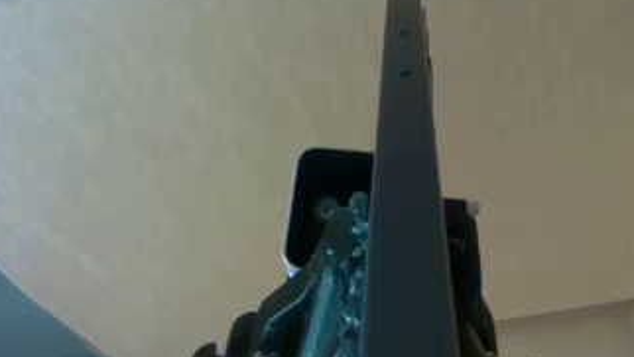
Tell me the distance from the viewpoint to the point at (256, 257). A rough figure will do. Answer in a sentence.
The camera is 0.75 metres from the point at (256, 257).
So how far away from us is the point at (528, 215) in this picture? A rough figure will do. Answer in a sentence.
I'd say 0.70 metres.
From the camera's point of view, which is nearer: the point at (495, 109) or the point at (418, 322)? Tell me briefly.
Closer: the point at (418, 322)
